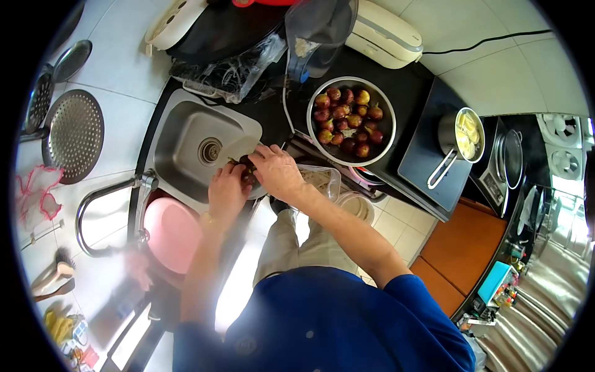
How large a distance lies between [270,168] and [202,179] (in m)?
0.41

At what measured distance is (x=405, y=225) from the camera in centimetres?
153.2

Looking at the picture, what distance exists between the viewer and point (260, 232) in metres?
1.27

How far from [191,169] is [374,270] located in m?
0.71

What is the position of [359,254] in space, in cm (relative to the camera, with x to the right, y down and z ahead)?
(10.5, 12.5, 36.1)

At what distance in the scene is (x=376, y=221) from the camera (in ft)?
4.82

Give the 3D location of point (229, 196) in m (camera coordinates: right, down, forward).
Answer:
(-0.164, 0.009, 0.375)

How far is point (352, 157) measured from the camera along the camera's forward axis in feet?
1.65

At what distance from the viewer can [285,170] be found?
0.38 meters

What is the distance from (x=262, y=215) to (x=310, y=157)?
1.751ft

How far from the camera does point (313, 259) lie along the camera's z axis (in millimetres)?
573

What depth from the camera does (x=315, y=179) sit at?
1284mm

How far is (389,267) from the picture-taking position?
309mm

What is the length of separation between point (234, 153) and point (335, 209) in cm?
31.2

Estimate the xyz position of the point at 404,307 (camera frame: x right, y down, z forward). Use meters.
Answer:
(0.140, 0.165, 0.213)

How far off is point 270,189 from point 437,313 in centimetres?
37.5

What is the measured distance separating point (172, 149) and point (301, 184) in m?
0.56

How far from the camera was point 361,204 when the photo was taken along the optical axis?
1.43 meters
